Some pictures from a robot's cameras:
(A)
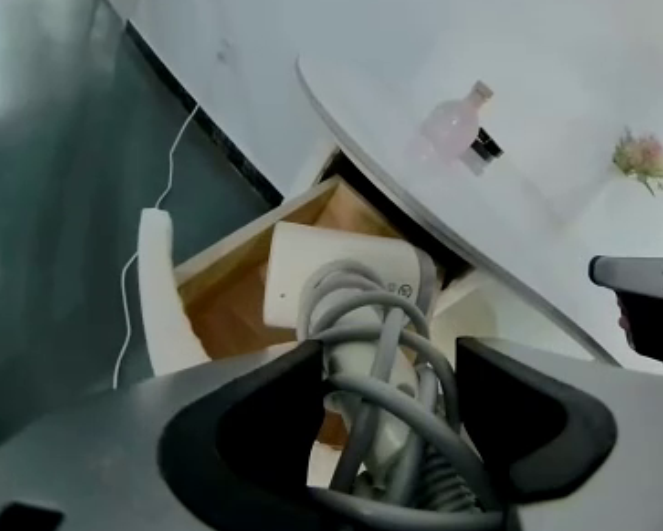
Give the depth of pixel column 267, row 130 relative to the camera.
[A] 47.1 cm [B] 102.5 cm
[B] 102.5 cm
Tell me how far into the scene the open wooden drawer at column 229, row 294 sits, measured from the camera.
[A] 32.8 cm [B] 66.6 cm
[A] 32.8 cm
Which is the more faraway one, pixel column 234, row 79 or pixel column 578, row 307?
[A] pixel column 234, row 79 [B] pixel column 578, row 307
[A] pixel column 234, row 79
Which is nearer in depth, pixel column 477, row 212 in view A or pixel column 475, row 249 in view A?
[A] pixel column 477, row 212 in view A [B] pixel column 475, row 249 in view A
[B] pixel column 475, row 249 in view A
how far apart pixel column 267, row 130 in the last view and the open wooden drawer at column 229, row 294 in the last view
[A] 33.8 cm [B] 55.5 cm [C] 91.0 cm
[C] 91.0 cm
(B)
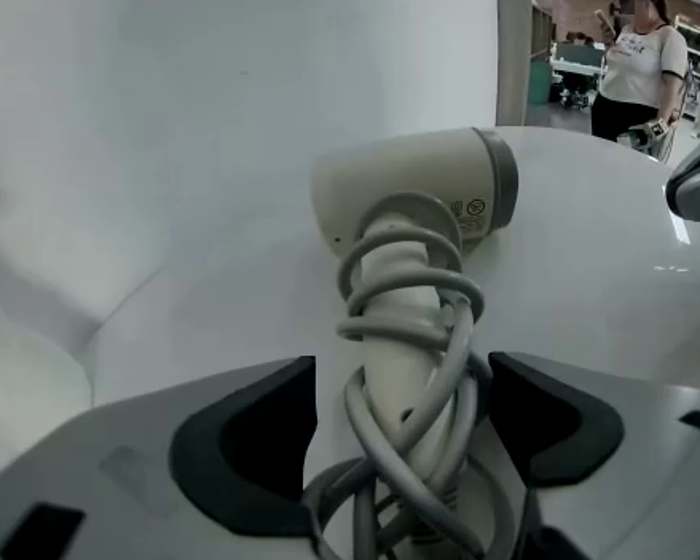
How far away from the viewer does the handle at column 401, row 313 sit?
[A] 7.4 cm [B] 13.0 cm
[A] 7.4 cm
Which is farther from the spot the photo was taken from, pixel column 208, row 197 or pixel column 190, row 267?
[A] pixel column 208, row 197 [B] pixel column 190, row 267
[A] pixel column 208, row 197
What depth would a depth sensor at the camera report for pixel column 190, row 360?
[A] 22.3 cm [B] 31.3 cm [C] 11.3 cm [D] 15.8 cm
[D] 15.8 cm
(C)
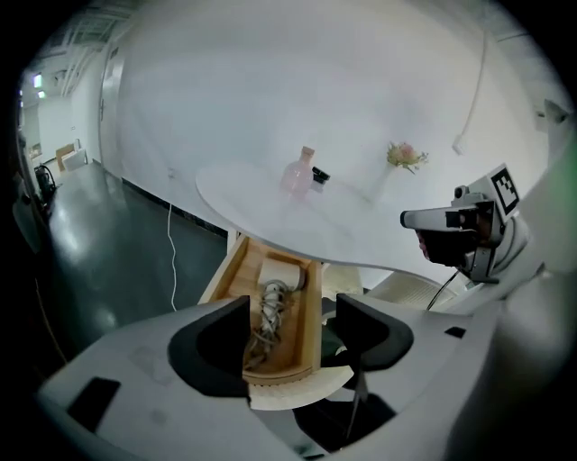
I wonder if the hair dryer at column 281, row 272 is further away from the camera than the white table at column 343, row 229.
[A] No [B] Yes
[B] Yes
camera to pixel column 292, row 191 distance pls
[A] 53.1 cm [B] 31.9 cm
[B] 31.9 cm
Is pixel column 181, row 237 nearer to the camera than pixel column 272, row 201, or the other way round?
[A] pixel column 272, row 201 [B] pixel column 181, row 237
[A] pixel column 272, row 201
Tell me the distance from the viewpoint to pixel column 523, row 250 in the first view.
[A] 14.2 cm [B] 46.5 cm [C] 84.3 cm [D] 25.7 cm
[D] 25.7 cm
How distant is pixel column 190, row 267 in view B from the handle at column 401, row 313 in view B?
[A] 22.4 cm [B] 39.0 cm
[A] 22.4 cm
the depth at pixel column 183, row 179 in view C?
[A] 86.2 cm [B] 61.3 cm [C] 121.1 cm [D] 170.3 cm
[A] 86.2 cm
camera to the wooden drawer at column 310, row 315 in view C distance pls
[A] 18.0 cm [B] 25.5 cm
[B] 25.5 cm
